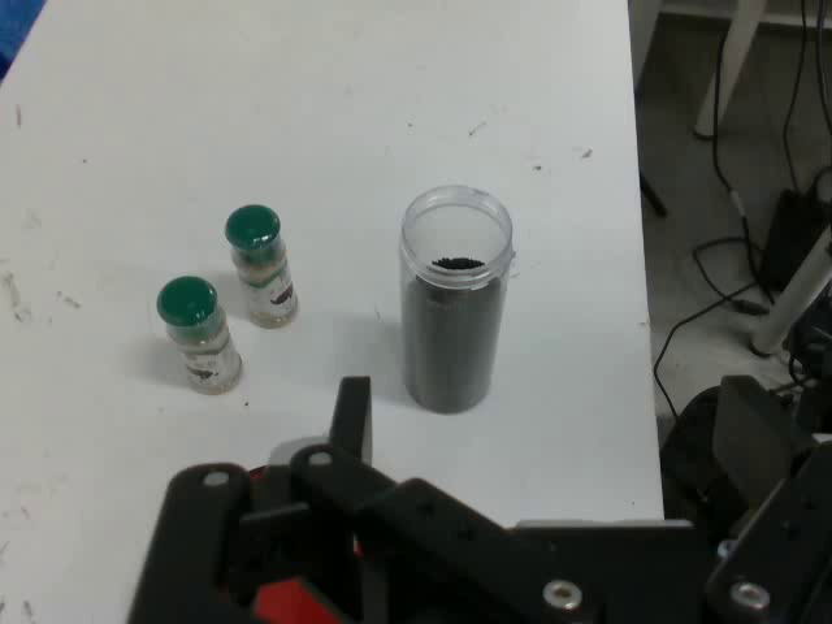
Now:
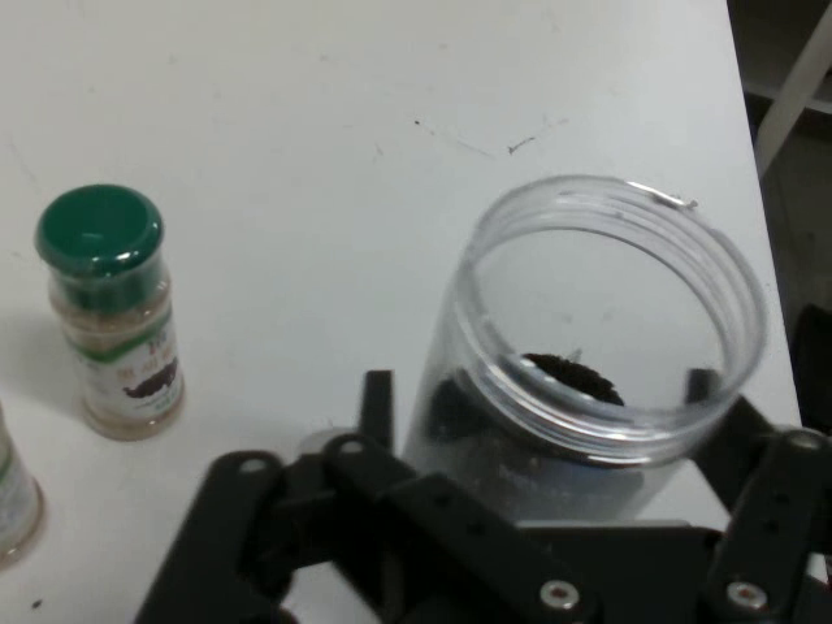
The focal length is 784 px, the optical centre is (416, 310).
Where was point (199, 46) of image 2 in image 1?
[271, 95]
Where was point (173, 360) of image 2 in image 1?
[290, 284]
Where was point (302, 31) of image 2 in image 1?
[332, 73]
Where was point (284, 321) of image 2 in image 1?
[343, 258]
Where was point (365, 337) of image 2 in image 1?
[389, 261]
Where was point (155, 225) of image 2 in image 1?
[276, 222]
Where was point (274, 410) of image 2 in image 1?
[344, 305]
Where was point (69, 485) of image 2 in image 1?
[250, 352]
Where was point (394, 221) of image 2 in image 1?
[400, 191]
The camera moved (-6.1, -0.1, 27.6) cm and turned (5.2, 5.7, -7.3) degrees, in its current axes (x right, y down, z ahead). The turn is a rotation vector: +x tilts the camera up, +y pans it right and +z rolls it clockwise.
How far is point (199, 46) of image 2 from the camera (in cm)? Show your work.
Match in image 1: (271, 95)
Lens distortion: small
With the camera's turn undone = (271, 95) rotated by (-5.2, -5.7, 7.3) degrees = (217, 144)
Parallax in y = 144 - 46 = 98 px
Pixels from centre = 144 - 310 = -166 px
Depth = (focal length · move down - pixels from centre · move ahead) / parallax = (784 · (-0.1) - (-166) · 27.6) / 98 = (-78.4 - (-4581.6)) / 98 = 4503.2 / 98 = 46.0 cm
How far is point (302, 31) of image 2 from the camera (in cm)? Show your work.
Match in image 1: (332, 73)
Lens distortion: small
With the camera's turn undone = (332, 73) rotated by (-5.2, -5.7, 7.3) degrees = (281, 132)
Parallax in y = 132 - 31 = 101 px
Pixels from centre = 132 - 310 = -178 px
Depth = (focal length · move down - pixels from centre · move ahead) / parallax = (784 · (-0.1) - (-178) · 27.6) / 101 = (-78.4 - (-4912.8)) / 101 = 4834.4 / 101 = 47.9 cm
